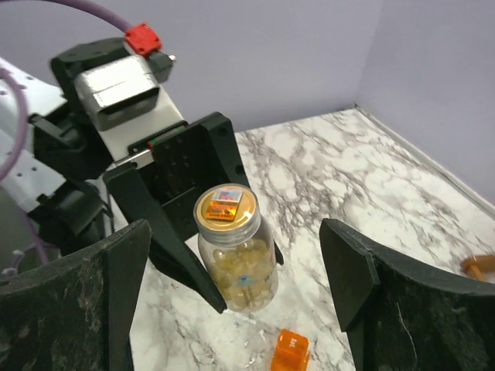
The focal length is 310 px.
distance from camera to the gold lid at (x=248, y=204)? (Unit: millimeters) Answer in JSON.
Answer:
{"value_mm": 181}
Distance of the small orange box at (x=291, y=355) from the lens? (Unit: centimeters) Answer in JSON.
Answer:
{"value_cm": 39.2}
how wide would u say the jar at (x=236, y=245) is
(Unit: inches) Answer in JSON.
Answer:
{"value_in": 1.8}
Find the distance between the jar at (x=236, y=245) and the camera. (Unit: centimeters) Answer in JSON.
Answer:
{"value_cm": 17.7}
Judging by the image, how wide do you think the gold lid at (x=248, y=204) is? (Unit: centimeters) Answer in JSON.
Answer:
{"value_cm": 3.7}
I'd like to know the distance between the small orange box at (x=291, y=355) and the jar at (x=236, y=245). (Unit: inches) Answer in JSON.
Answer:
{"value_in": 11.5}
